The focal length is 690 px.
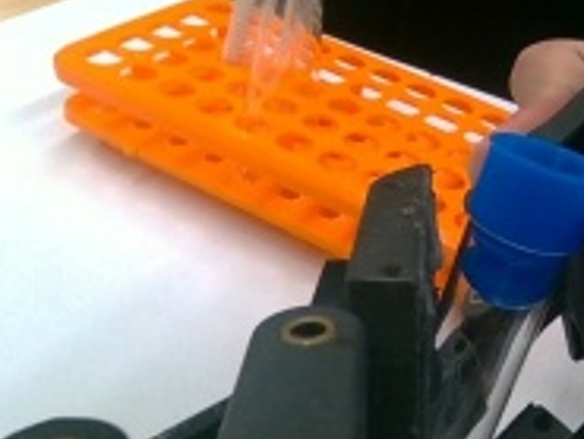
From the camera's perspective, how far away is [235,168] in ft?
1.120

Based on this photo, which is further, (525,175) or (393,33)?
(393,33)

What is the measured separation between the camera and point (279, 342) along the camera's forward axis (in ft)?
0.225

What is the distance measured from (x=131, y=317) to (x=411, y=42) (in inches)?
37.25

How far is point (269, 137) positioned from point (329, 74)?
7.8 cm

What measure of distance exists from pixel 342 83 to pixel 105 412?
0.196 m

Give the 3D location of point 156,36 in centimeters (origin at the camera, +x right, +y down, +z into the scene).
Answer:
(-6.9, -9.7, 38.3)

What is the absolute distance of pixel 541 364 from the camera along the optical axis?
0.928ft

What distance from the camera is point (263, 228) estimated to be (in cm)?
34.1

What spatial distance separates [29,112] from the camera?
402mm

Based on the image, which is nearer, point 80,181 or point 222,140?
point 222,140

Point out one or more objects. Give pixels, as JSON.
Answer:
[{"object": "clear tube", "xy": [481, 361]}]

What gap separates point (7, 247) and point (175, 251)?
0.221ft

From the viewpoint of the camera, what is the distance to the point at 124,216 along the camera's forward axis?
34.1cm

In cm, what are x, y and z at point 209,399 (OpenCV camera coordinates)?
(-2.9, 6.6, 26.5)

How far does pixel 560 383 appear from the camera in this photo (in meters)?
0.275

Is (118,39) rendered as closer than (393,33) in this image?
Yes

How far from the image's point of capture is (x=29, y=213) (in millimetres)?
338
